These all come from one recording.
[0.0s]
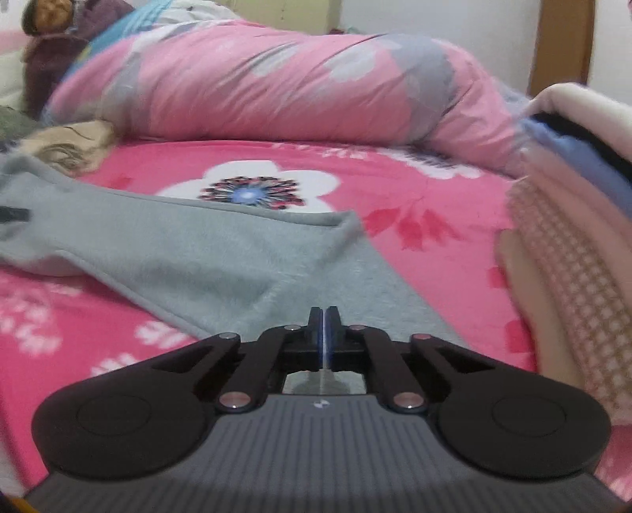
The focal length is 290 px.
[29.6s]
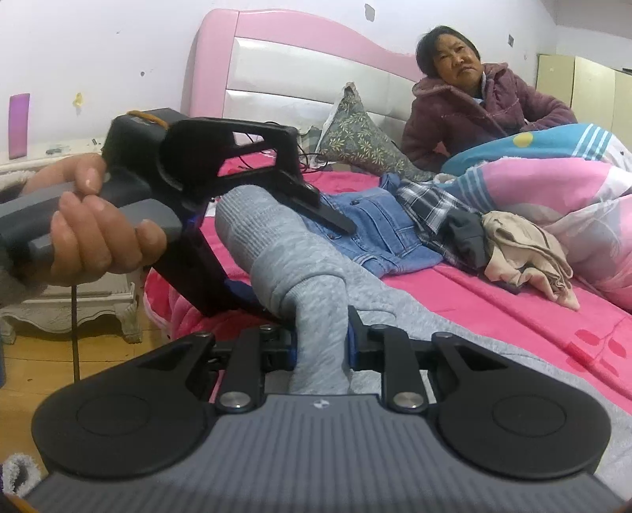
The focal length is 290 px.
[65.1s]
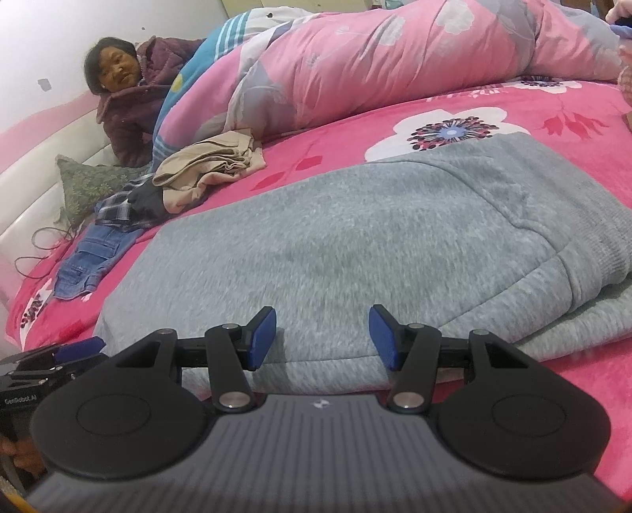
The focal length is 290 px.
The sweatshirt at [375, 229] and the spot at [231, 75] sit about 0.580 m from each other.
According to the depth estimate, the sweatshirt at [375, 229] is 0.203 m from the camera.
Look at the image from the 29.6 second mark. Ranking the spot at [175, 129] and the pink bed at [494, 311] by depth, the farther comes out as the pink bed at [494, 311].
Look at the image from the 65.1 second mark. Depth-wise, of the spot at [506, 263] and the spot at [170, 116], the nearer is the spot at [506, 263].
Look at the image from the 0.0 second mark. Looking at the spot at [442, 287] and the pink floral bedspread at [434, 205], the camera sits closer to the spot at [442, 287].
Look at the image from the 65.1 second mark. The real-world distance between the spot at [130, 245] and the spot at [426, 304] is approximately 0.519 m.
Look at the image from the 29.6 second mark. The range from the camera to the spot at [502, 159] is 0.595 m.
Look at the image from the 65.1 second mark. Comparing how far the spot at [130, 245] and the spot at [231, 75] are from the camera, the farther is the spot at [231, 75].
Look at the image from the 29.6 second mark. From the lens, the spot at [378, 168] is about 0.835 m away.
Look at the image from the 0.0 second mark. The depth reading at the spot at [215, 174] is 0.402 m.
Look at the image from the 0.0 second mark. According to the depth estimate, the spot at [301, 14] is 1.475 m from the camera.
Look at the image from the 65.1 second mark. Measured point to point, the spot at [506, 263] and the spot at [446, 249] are 0.039 m apart.
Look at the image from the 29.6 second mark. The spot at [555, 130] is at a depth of 0.545 m.
